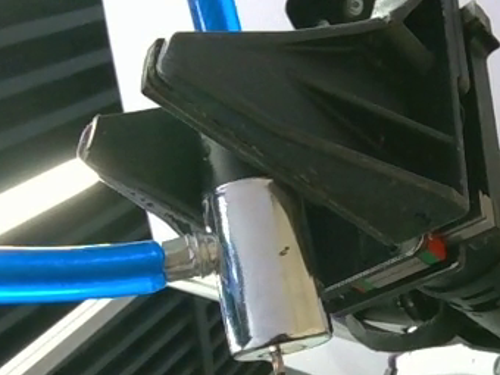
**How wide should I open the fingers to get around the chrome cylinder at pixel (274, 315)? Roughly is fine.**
roughly 2 cm

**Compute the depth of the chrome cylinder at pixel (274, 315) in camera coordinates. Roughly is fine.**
roughly 14 cm

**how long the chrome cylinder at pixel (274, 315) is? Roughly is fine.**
roughly 4 cm

